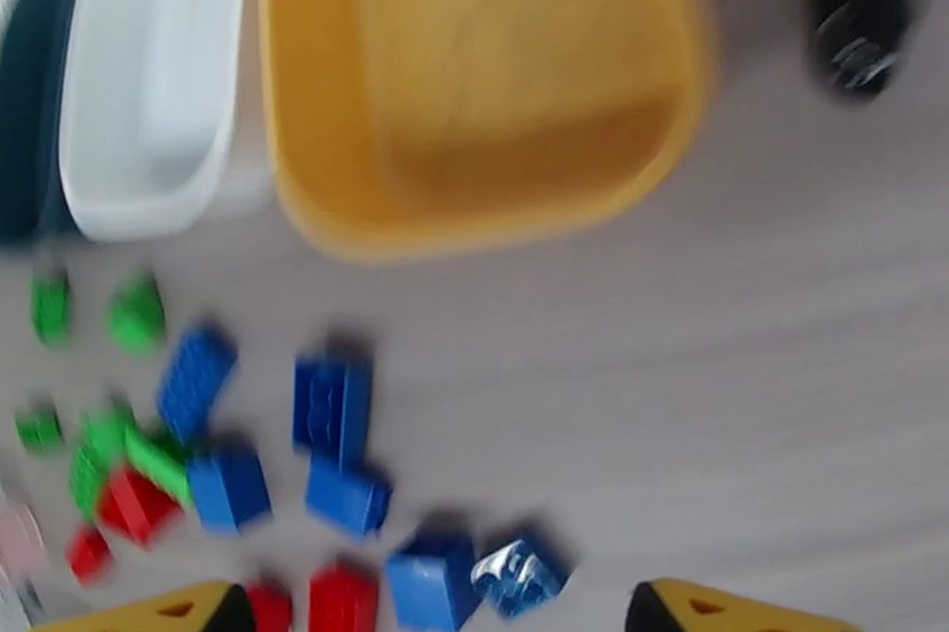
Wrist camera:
Input: In the camera image, which way does the gripper travel when it goes straight from the green lego at pixel 137,330 over to the small blue brick at pixel 427,570: right or left?
Options: right | left
Output: right
Input: From the camera's view, which way would the green lego at pixel 137,330 have to be slid to move it toward the gripper, left or right?
Options: left | right
Output: right
